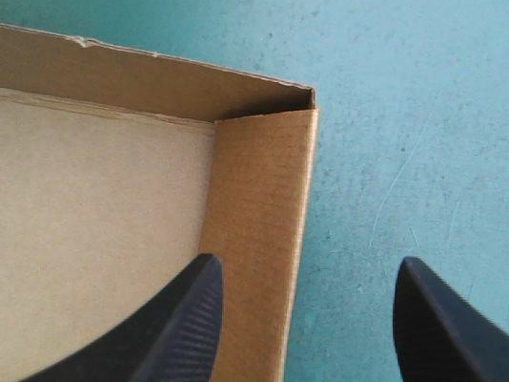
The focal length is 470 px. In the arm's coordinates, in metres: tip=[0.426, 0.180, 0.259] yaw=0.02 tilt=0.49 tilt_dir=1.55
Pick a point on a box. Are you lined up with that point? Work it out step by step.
Box: pixel (112, 201)
Going straight down, the gripper lands at: (302, 268)
Error right in the picture ≈ -0.112 m
Error up in the picture ≈ 0.027 m
Picture right, in the arm's axes = (cos(yaw), sin(yaw)) = (cos(0.02), sin(0.02)) = (1.000, 0.020)
Picture up, in the arm's axes = (-sin(yaw), cos(yaw)) = (-0.020, 1.000)
Move = error right × picture right + error up × picture up = -0.112 × (1.000, 0.020) + 0.027 × (-0.020, 1.000) = (-0.113, 0.025) m
New position = tip + move = (0.426, 0.180) + (-0.113, 0.025) = (0.313, 0.205) m
Length of the move = √((-0.113)² + 0.025²) = 0.116 m
Lined up (within 0.02 m)? 0.116 ≥ 0.02, so no
